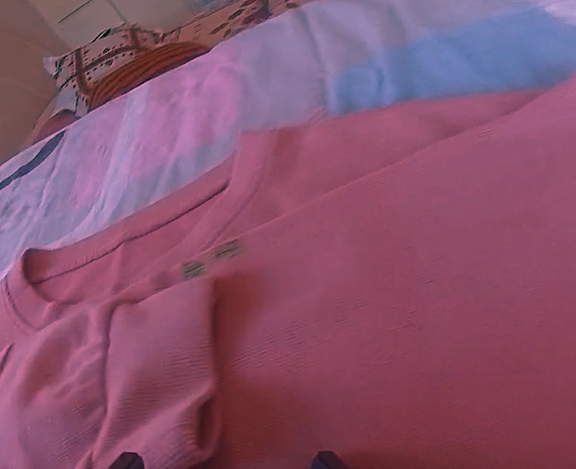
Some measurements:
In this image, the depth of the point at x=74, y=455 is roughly 19.8 cm.
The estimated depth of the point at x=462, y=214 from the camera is 20.0 cm.
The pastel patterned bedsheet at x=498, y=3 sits 31.7 cm from the camera.
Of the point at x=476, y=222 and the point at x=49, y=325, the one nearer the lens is the point at x=476, y=222.
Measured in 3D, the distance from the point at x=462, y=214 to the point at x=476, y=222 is 0.7 cm.
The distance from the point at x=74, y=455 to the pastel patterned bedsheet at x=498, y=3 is 35.4 cm.
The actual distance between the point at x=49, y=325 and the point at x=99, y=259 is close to 5.1 cm.
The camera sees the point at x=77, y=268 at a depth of 31.7 cm.
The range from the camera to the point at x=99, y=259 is 31.3 cm.
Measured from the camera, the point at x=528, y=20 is 29.0 cm away.
